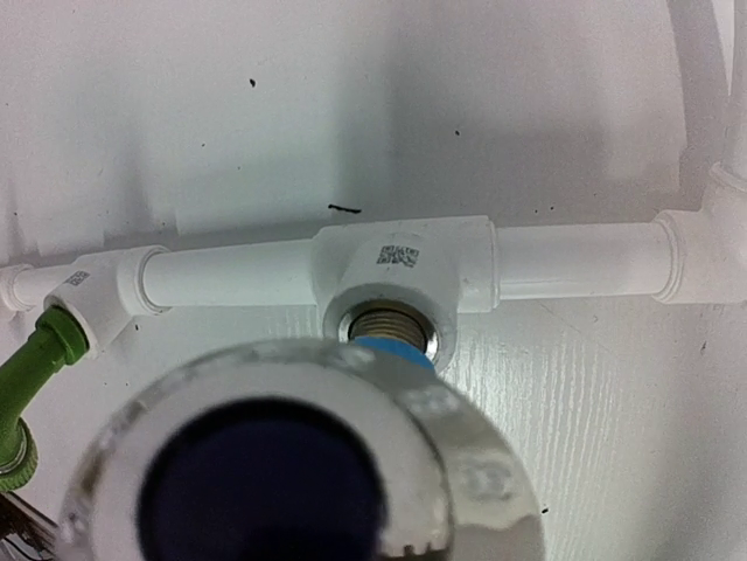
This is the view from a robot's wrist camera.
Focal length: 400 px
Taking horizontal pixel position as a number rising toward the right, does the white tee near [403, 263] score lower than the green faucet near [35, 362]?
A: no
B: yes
A
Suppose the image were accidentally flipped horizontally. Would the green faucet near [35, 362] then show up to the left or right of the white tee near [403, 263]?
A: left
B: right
B
